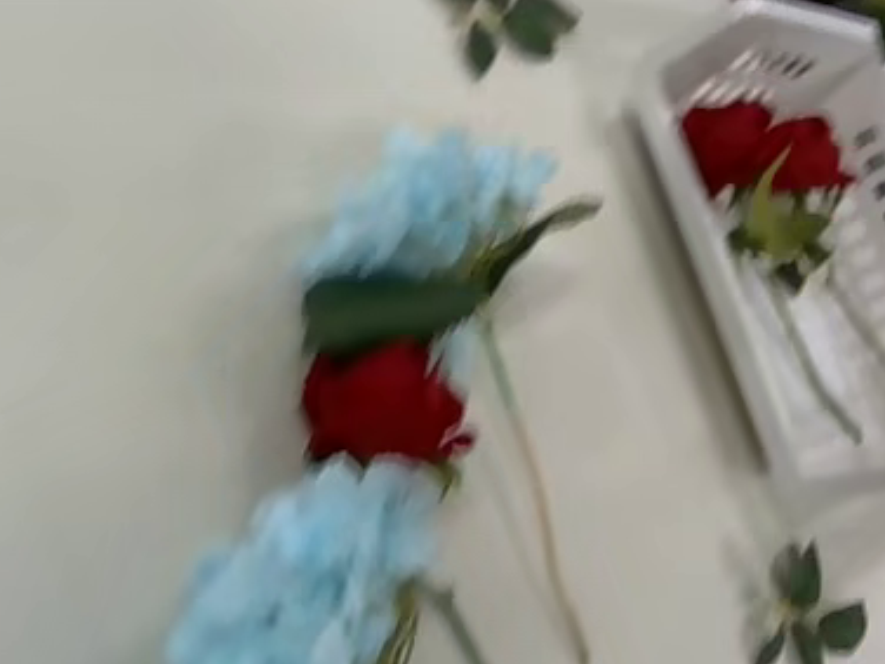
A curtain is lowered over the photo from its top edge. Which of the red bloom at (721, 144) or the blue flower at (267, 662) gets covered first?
the red bloom
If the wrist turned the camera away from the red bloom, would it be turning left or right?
left
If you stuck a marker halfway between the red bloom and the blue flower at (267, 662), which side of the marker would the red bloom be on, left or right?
right
